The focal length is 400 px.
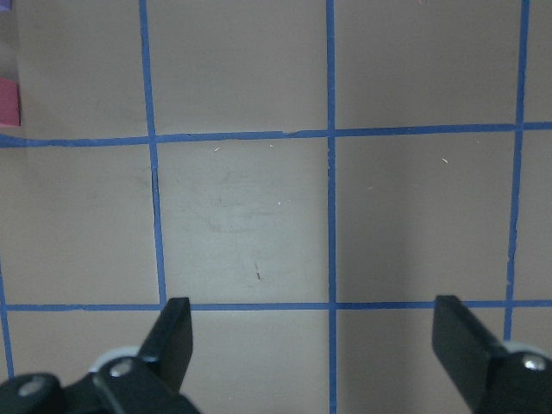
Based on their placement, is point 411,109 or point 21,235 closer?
point 411,109

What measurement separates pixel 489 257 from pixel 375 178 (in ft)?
0.616

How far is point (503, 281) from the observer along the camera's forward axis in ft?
1.791

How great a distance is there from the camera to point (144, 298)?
1.883 ft

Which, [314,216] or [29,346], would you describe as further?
[29,346]

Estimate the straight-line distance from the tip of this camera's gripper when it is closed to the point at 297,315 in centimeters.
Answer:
42.3

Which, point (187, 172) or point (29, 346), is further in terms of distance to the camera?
point (29, 346)

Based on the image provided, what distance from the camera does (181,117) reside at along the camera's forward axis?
53.6 cm

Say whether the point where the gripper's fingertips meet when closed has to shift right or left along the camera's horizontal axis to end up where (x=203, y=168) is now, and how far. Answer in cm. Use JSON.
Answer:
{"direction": "left", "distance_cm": 11.9}

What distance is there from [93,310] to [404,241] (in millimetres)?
450

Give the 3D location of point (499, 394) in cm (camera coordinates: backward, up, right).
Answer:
(-8.2, -3.8, 4.4)

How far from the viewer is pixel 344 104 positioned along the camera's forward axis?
1.716ft

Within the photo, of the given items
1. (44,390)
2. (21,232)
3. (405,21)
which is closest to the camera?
(44,390)

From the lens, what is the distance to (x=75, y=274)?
574mm

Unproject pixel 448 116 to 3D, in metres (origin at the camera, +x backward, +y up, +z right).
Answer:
(-0.519, 0.116, 0.213)

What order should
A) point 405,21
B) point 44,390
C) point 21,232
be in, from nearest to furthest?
point 44,390 → point 405,21 → point 21,232

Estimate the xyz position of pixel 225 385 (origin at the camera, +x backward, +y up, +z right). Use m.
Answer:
(-0.586, -0.261, -0.084)

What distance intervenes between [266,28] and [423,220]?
0.323 meters

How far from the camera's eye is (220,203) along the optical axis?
0.550 metres

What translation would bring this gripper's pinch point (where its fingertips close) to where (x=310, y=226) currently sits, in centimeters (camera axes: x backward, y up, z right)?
(-38.9, 1.1, 2.6)

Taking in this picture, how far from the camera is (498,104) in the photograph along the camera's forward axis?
0.514 meters

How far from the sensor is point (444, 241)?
21.33 inches

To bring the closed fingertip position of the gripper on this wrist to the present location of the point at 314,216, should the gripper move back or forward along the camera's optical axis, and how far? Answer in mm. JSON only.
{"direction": "forward", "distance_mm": 387}

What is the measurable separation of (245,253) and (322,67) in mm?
266

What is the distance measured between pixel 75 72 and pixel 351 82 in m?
0.364

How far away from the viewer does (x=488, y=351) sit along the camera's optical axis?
10.7 centimetres

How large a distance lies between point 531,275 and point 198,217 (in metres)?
0.458
